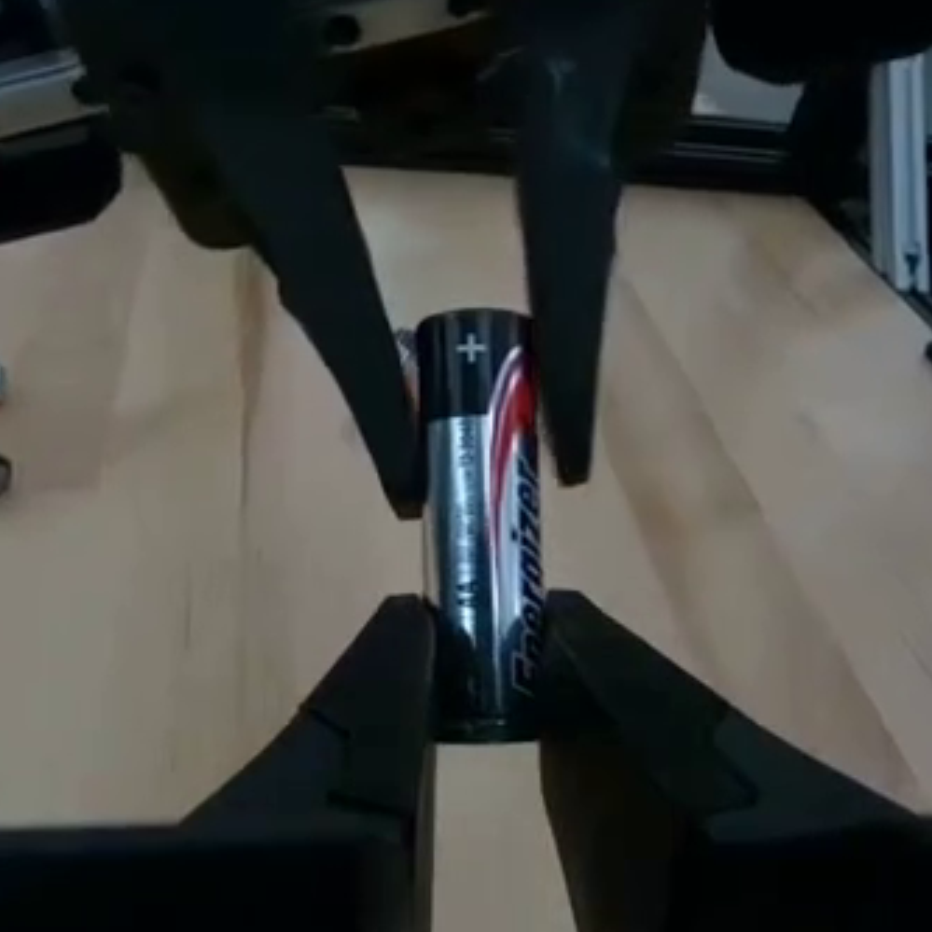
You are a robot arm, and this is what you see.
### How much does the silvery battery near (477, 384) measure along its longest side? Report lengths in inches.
about 2.0 inches

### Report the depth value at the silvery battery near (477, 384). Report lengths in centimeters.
about 10.8 centimeters

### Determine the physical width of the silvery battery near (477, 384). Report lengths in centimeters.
about 1.3 centimeters

